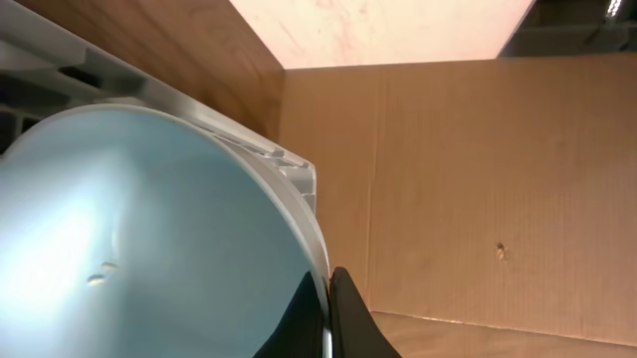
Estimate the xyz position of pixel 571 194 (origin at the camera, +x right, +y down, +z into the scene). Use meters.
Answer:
(0.370, 0.025, 0.461)

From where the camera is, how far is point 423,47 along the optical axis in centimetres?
49.1

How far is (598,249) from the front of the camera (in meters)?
0.447

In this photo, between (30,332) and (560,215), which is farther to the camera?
(560,215)

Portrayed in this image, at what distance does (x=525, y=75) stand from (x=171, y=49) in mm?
500

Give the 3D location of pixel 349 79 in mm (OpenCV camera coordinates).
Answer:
(60, -173, 567)

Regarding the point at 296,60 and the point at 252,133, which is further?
the point at 296,60

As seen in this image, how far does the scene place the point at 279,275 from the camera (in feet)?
0.412

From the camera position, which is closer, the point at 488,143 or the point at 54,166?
the point at 54,166

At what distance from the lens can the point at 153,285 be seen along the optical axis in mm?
137

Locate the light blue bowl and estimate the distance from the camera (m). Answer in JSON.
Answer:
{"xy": [139, 229], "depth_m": 0.132}

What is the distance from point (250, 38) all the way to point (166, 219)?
15.62 inches

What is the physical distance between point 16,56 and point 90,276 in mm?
86

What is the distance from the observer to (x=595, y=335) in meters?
0.438

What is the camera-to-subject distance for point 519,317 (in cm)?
46.1

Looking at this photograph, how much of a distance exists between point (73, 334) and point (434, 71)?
1.817 ft

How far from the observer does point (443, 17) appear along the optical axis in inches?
16.26

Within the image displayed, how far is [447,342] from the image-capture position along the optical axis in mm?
481
